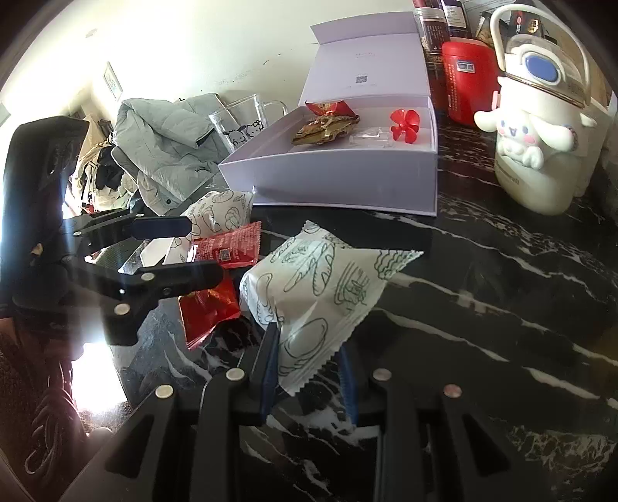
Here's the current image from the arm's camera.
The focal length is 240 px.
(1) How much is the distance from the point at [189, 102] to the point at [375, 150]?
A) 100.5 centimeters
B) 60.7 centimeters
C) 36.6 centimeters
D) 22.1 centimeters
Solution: A) 100.5 centimeters
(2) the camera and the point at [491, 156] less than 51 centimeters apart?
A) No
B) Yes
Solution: B) Yes
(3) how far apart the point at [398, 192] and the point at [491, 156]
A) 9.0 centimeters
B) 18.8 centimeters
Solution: B) 18.8 centimeters
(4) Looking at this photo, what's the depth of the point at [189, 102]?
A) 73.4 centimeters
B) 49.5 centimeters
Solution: A) 73.4 centimeters
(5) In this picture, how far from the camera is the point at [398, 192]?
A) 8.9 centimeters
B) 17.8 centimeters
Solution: B) 17.8 centimeters
